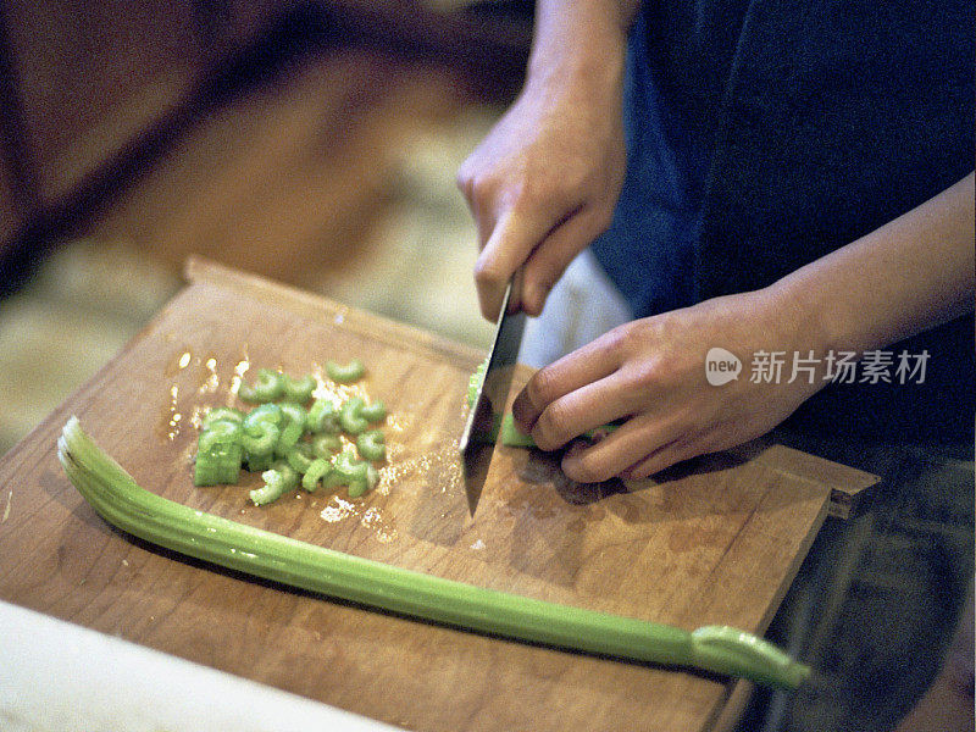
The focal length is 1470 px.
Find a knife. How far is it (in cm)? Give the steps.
Position in the image: (491, 400)
Opposite edges: (471, 515), (513, 278)
Size in pixels = √((513 − 471)² + (515 − 278)²) = 241 px
Real size ≈ 12.7 cm
Depth = focal length × real size ÷ size in pixels = 1470 × 12.7 ÷ 241 = 77.5 cm
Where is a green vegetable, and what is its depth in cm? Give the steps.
Position in the image: (405, 582)
Opposite edges: (70, 478), (796, 686)
Size in pixels = √((796 − 70)² + (686 − 478)²) = 755 px
Real size ≈ 36.9 cm
Depth = focal length × real size ÷ size in pixels = 1470 × 36.9 ÷ 755 = 71.8 cm
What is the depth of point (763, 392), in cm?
74.3
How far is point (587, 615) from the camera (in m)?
0.71
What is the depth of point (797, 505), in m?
0.78
